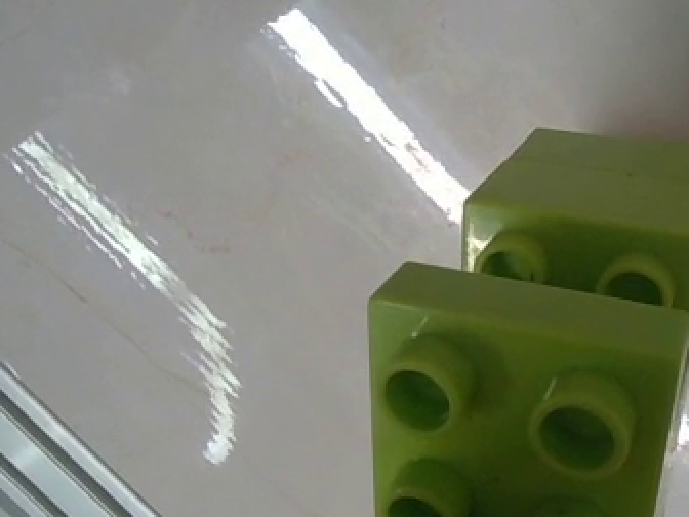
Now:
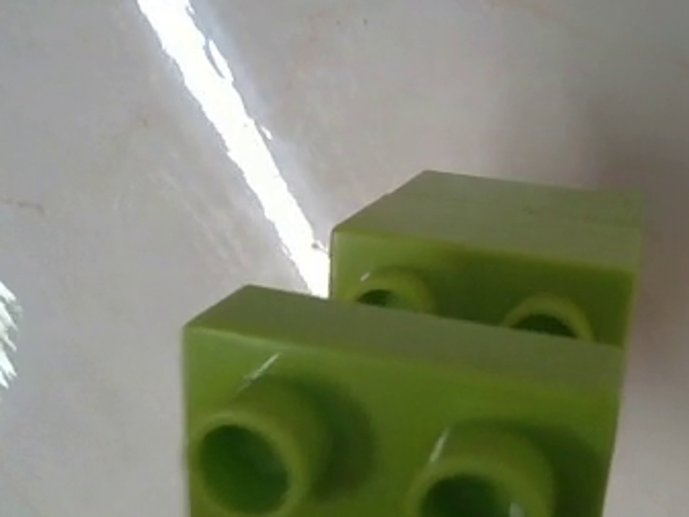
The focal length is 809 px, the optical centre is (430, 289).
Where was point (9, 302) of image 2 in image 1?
[222, 329]
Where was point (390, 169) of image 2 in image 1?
[496, 143]
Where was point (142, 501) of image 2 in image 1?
[366, 469]
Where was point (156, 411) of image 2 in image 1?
[358, 392]
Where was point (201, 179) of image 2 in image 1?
[345, 193]
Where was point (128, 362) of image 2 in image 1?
[325, 357]
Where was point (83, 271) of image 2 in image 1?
[272, 291]
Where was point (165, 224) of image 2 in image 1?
[325, 237]
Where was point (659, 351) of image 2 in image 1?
out of view
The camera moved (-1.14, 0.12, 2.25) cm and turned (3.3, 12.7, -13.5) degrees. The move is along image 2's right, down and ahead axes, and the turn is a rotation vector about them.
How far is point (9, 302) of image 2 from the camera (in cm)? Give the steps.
Match in image 1: (222, 329)
Lens distortion: small
Without the rotation = (222, 329) rotated by (-3.3, -12.7, 13.5) degrees = (7, 305)
Disparity in y = 305 - 302 = 3 px, too small to triangulate
Depth by eye ≈ 19.4 cm
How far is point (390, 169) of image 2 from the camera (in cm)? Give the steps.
Match in image 1: (496, 143)
Lens distortion: small
Without the rotation = (496, 143) rotated by (-3.3, -12.7, 13.5) degrees = (344, 188)
Disparity in x = 344 - 390 = -46 px
Pixels from centre = 344 - 430 = -86 px
Depth = (focal length * move right - pixels from centre * move ahead) / disparity = (809 * (-1.14) - (-86) * 2.25) / (-46) = (-922.26 - (-193.5)) / (-46) = -728.76 / (-46) = 15.8 cm
